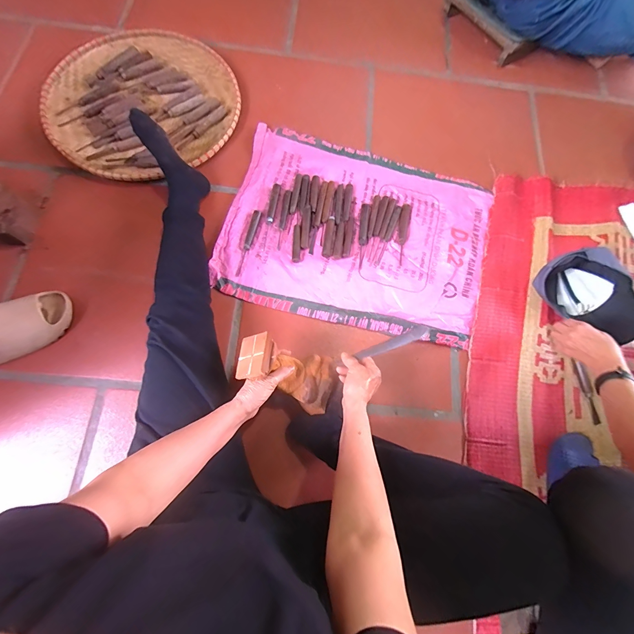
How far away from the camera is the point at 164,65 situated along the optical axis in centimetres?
88.6

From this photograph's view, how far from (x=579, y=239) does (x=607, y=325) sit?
24.2 centimetres

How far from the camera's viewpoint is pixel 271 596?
0.24 m

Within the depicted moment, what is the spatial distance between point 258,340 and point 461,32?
1184 millimetres

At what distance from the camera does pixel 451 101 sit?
999 mm

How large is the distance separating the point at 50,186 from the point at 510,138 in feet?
4.29

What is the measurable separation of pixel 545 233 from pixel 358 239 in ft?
1.57

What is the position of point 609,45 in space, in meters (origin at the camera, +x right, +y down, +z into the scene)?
(0.806, -0.749, 0.878)

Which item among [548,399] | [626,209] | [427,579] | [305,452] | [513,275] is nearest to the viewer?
[427,579]

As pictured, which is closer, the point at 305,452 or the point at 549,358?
the point at 305,452

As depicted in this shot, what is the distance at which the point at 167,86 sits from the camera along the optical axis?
0.88m

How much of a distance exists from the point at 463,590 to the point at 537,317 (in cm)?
60.8

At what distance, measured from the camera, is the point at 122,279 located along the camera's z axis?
0.71 m

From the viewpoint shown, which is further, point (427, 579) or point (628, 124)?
point (628, 124)

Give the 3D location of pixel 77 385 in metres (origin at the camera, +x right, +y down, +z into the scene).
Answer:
(-0.491, 0.140, 0.650)

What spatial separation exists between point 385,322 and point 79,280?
69.4 cm

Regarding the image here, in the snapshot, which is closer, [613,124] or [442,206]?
[442,206]

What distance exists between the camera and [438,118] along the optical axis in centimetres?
100.8

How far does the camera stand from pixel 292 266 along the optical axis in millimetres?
770

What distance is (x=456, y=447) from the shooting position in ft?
2.21

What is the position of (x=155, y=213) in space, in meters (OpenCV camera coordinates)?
(-0.372, -0.239, 0.728)

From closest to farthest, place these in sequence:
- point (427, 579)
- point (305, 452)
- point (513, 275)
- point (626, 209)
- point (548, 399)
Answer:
1. point (427, 579)
2. point (305, 452)
3. point (548, 399)
4. point (513, 275)
5. point (626, 209)

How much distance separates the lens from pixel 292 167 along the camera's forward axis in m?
0.82
